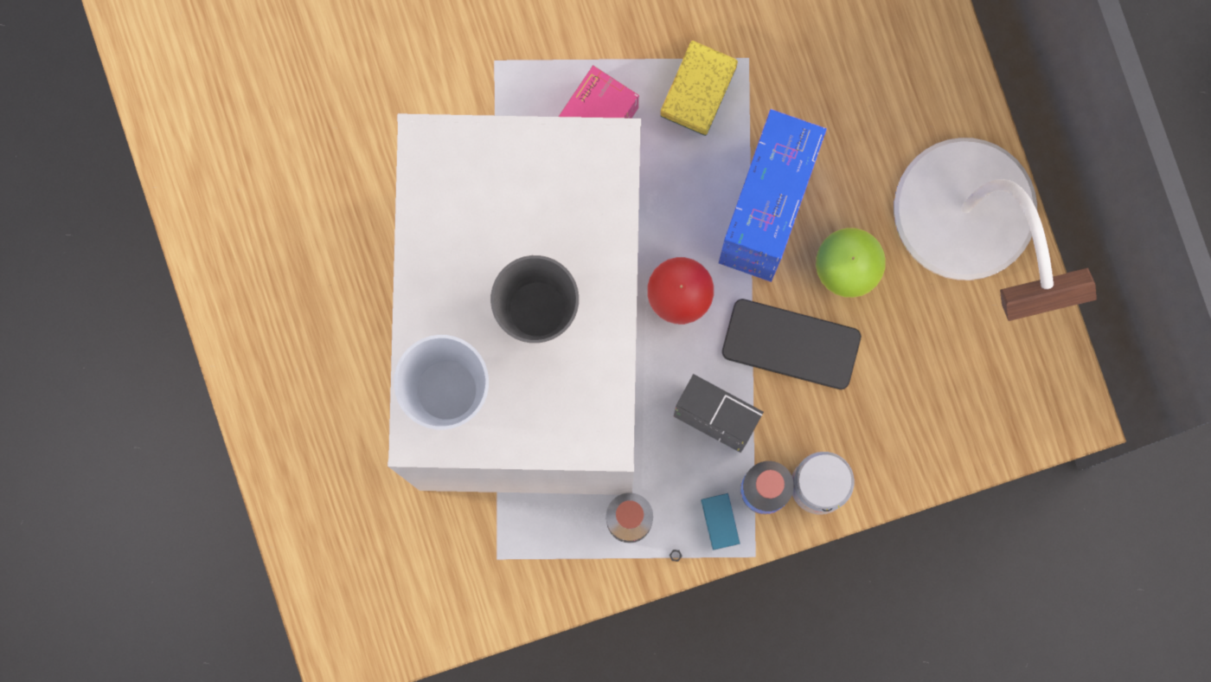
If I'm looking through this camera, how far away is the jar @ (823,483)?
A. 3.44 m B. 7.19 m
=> A
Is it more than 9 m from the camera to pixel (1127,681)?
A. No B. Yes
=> A
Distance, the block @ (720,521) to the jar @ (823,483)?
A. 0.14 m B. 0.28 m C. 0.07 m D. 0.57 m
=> A
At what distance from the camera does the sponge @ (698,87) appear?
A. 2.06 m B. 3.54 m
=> B
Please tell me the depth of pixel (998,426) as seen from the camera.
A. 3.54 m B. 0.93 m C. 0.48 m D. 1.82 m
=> A
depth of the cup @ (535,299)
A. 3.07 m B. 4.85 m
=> A
